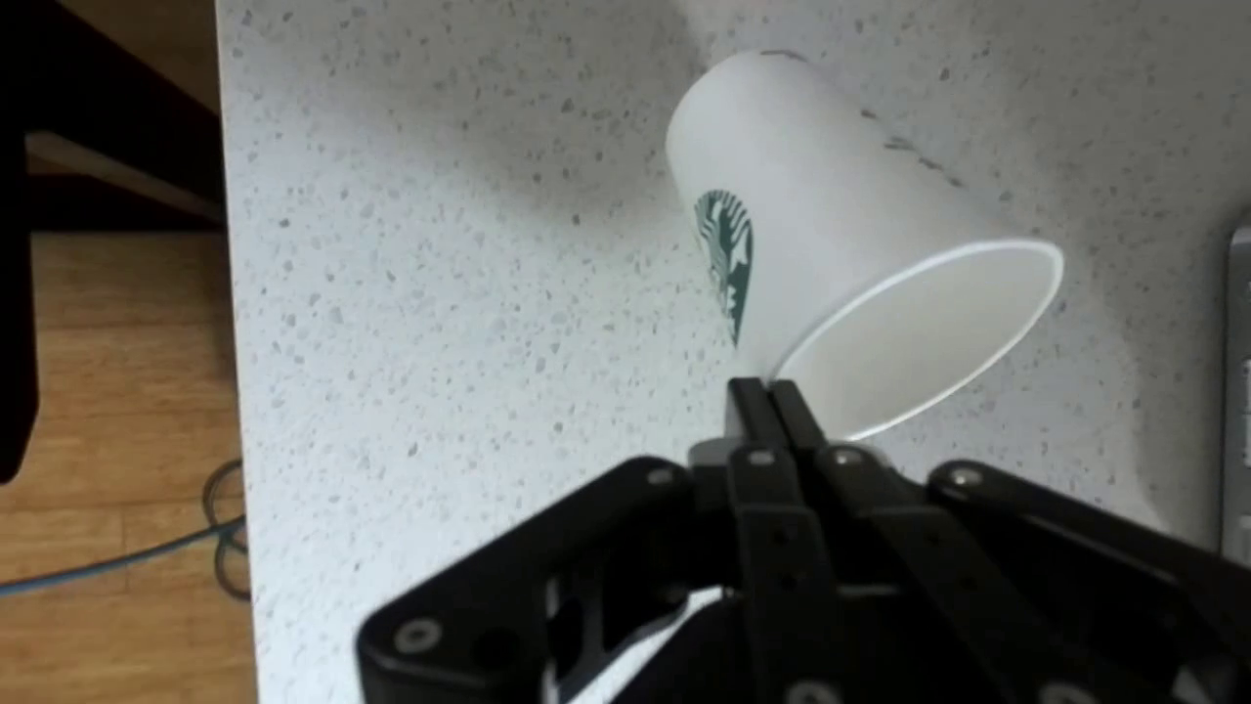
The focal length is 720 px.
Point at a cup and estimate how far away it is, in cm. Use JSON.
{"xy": [830, 215], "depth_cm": 15.7}
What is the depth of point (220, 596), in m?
1.13
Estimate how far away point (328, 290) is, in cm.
24.6
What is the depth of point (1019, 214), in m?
0.28
